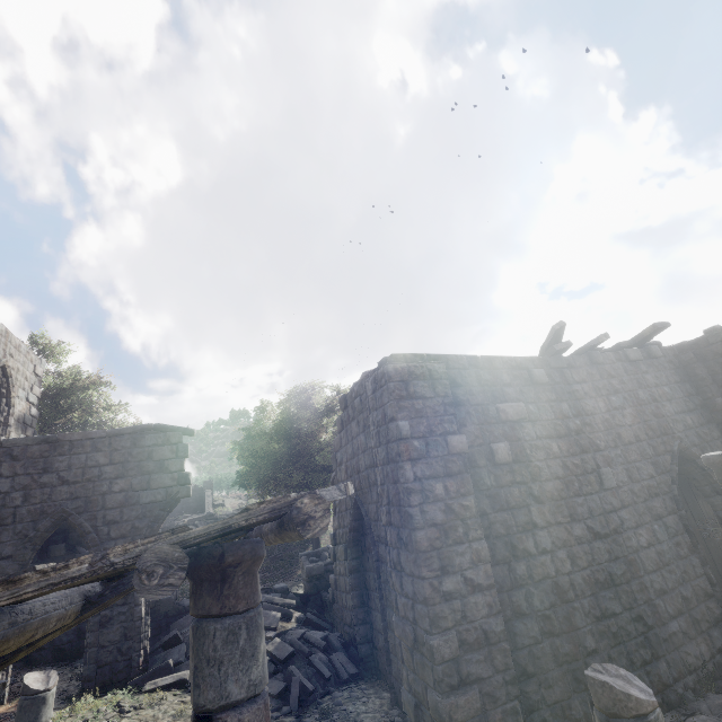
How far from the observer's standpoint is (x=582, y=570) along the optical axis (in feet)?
22.6

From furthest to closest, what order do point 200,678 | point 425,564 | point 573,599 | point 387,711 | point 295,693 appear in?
1. point 295,693
2. point 387,711
3. point 573,599
4. point 425,564
5. point 200,678

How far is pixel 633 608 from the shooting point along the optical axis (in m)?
6.94

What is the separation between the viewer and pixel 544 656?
239 inches

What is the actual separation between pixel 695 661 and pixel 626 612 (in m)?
1.68

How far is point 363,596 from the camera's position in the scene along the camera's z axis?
939cm

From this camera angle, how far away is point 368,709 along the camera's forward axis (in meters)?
7.14

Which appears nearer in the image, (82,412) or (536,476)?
(536,476)

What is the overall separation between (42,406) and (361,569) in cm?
1496

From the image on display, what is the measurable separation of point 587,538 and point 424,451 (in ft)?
13.2

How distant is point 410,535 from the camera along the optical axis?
19.6 ft

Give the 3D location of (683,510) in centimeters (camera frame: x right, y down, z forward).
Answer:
(749, 348, 840)

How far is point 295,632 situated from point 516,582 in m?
6.84

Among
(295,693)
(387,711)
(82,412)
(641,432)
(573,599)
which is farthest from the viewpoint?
(82,412)

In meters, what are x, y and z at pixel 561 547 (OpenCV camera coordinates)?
(3.85, 3.59, 6.95)

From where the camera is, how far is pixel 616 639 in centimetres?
656

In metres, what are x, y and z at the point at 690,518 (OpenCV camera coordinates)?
(8.68, 4.14, 9.50)

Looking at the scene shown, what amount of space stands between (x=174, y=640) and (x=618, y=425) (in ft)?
44.1

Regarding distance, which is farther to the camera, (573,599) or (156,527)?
(156,527)

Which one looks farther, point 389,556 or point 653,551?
point 653,551

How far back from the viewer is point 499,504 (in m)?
6.86

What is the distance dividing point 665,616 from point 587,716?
2690mm

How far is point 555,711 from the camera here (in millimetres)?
5805
